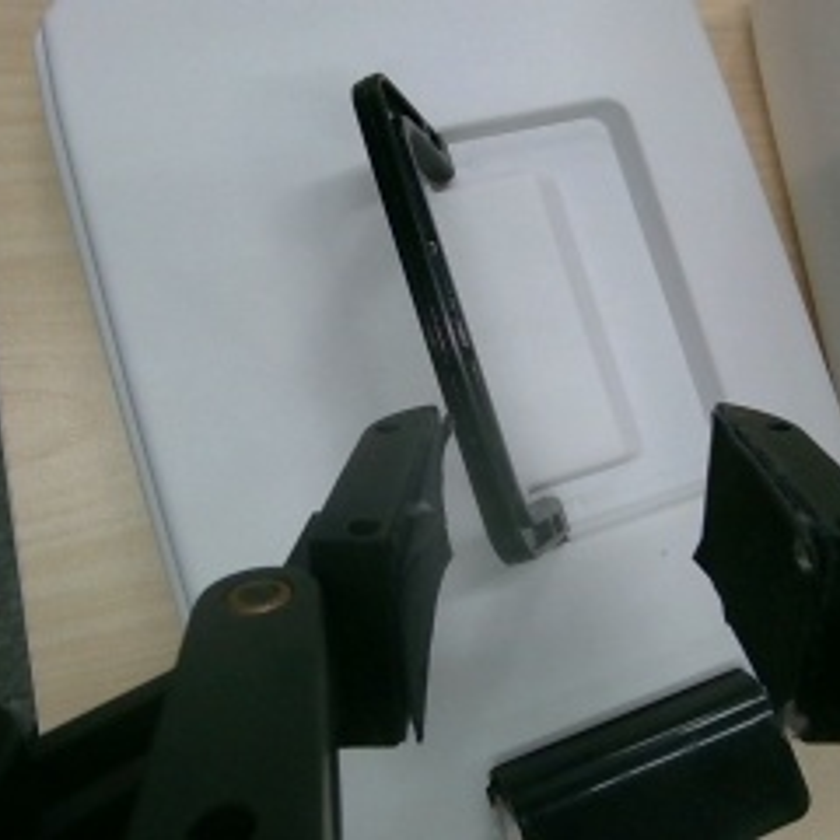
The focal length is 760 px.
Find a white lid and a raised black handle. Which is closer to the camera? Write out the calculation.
White lid: at (236, 264), depth ~ 18.2 cm
Raised black handle: at (446, 330), depth ~ 14.9 cm
Compare the depths: 14.9 < 18.2
Closer: raised black handle
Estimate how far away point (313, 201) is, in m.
0.19
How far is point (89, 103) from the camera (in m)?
0.18
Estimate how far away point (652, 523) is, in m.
0.19
